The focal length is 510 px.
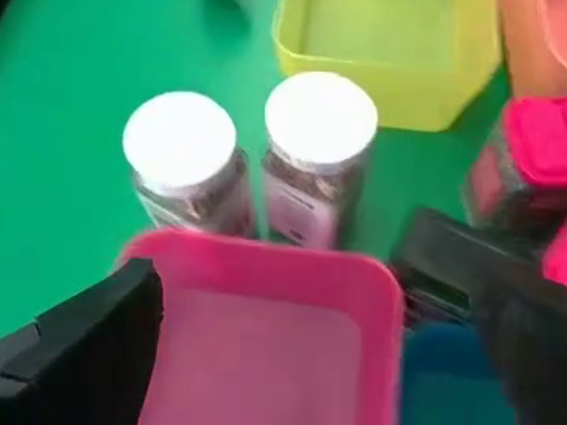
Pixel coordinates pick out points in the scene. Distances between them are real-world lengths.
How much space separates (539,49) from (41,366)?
304 millimetres

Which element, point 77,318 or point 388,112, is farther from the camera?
point 388,112

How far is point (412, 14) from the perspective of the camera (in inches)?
14.88

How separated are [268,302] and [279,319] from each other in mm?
11

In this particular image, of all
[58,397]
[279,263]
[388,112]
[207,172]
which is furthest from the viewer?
[388,112]

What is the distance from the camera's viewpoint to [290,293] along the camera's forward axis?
26.7cm

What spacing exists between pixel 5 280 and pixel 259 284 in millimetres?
156

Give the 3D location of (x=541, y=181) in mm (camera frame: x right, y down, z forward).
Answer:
(117, -14, 231)

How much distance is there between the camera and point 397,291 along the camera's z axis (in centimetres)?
21.3

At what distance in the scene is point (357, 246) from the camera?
0.985ft

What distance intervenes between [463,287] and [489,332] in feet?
0.362

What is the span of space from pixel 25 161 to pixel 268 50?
18.5 centimetres

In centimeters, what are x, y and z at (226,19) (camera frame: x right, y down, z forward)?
(-4.4, -14.7, 37.8)

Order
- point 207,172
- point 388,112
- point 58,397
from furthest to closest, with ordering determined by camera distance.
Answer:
point 388,112 → point 207,172 → point 58,397

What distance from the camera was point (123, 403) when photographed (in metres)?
0.084

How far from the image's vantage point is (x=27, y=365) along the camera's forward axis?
6.1 cm

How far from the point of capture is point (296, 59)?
0.915 ft

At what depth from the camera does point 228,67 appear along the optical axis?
35.9cm

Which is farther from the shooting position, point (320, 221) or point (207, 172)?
point (320, 221)

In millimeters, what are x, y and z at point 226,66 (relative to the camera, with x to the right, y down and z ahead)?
(-41, -106, 359)

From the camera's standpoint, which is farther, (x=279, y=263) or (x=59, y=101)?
(x=59, y=101)

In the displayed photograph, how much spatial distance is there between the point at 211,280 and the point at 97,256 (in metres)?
0.081

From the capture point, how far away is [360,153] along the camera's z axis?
20.8 centimetres
